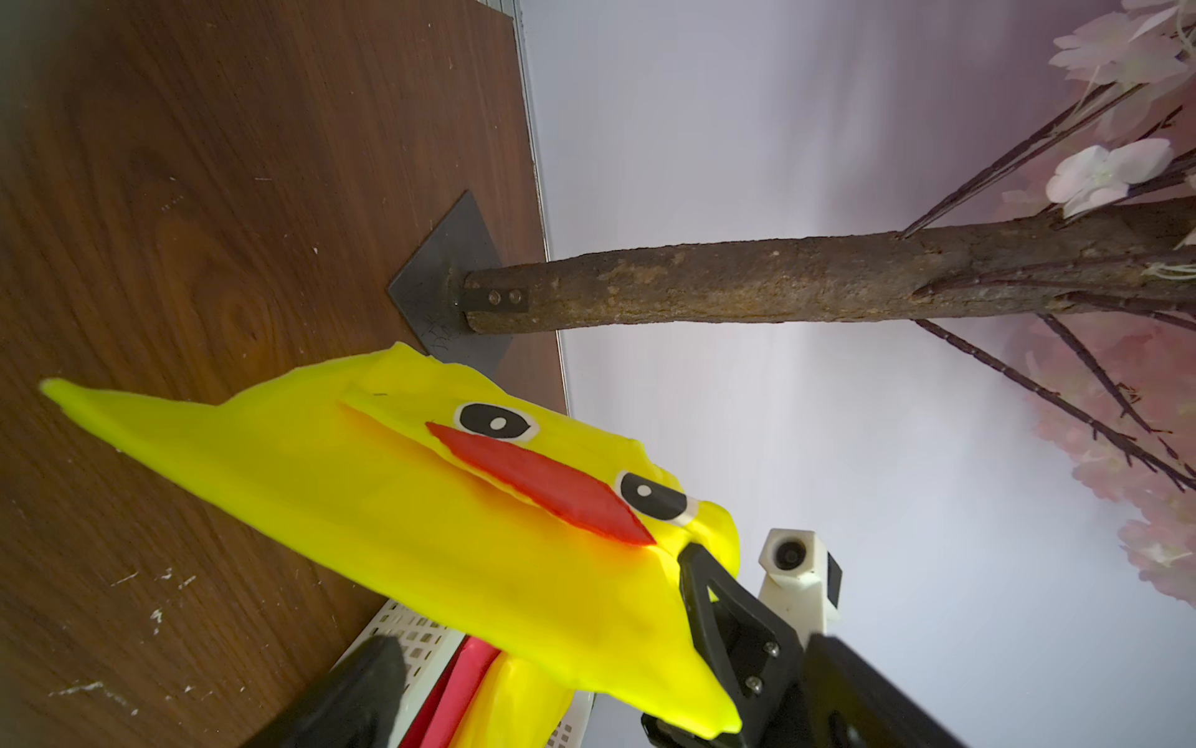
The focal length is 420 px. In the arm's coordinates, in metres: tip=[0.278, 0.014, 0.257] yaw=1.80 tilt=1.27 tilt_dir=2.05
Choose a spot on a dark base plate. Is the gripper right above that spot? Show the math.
Dark base plate: pixel (458, 250)
Going straight down, the gripper lands at: (378, 579)
Gap right in the image ≈ 0.269 m
Gap up in the image ≈ 0.106 m
Image right, in the arm's axes = (cos(yaw), sin(yaw)) = (cos(1.80), sin(1.80)) = (-0.227, 0.974)
Image up, in the arm's axes = (-sin(yaw), cos(yaw)) = (-0.974, -0.227)
Move = gap right × image right + gap up × image up = 0.269 × (-0.227, 0.974) + 0.106 × (-0.974, -0.227) = (-0.164, 0.238) m
Target = tip + move = (0.278, 0.014) + (-0.164, 0.238) = (0.114, 0.252) m
Distance to move = √((-0.164)² + 0.238²) = 0.289 m
Lined up (within 0.02 m)? 0.289 ≥ 0.02, so no
